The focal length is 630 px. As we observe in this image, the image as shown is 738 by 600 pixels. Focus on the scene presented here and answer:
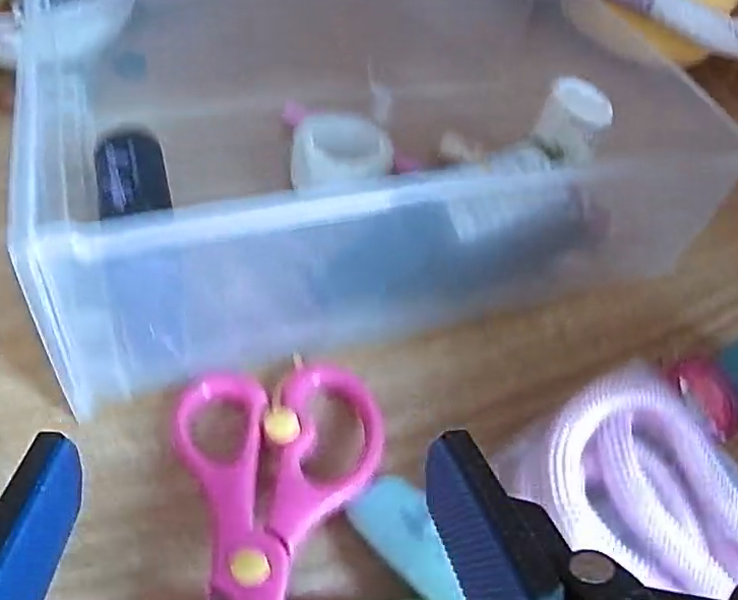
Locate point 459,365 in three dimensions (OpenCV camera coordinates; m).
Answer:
(0.032, 0.022, 0.214)

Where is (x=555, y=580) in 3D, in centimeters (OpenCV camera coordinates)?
(2.6, 3.7, 7.5)

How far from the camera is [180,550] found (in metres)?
0.157

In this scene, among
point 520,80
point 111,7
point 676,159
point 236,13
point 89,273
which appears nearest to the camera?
point 89,273

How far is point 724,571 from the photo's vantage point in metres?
0.146

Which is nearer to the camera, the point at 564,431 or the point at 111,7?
the point at 564,431

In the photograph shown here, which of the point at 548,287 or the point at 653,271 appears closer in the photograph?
the point at 548,287

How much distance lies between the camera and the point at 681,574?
5.75 inches

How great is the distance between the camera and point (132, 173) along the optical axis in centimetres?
19.8

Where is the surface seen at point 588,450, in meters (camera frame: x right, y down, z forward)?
(0.063, 0.042, 0.166)

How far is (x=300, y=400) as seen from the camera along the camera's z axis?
0.602 ft

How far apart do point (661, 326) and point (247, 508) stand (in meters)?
0.186

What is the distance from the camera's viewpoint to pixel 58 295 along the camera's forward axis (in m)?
0.128

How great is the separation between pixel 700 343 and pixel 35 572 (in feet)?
0.843

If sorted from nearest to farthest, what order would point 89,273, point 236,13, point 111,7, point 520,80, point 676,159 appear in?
point 89,273
point 676,159
point 111,7
point 236,13
point 520,80

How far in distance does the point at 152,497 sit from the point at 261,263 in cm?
7.6

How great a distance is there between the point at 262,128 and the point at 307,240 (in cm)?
14.4

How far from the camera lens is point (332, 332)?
0.643 feet

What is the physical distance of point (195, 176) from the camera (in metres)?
0.246

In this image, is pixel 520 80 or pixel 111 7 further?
pixel 520 80

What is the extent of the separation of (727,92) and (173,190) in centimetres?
42.3

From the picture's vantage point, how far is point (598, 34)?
0.273 m

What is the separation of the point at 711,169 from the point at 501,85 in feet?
0.531
